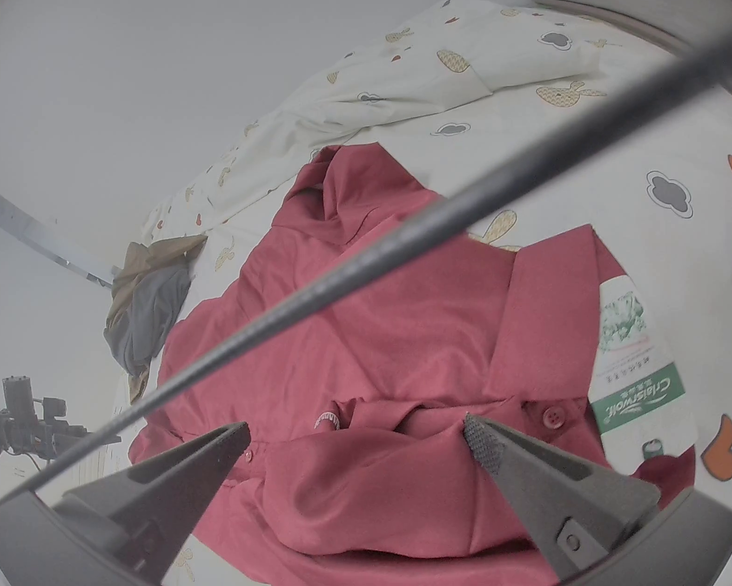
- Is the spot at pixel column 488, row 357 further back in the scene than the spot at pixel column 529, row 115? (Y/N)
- N
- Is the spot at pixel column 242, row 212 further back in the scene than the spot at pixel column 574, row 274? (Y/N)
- Y
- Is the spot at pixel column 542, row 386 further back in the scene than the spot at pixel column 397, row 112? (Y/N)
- N
